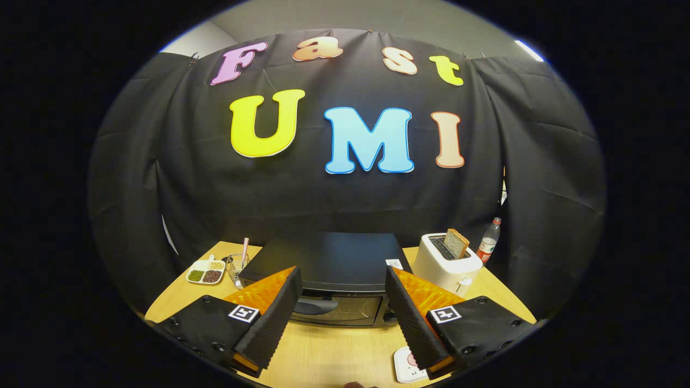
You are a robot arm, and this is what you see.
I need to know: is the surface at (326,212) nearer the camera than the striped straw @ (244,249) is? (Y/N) N.
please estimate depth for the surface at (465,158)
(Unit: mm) 687 mm.
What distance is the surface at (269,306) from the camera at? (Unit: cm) 7.2 cm.
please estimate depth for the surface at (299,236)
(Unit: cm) 45.0 cm.
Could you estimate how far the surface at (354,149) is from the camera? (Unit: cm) 65.2 cm.
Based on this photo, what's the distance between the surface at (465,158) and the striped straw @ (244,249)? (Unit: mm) 998 mm.
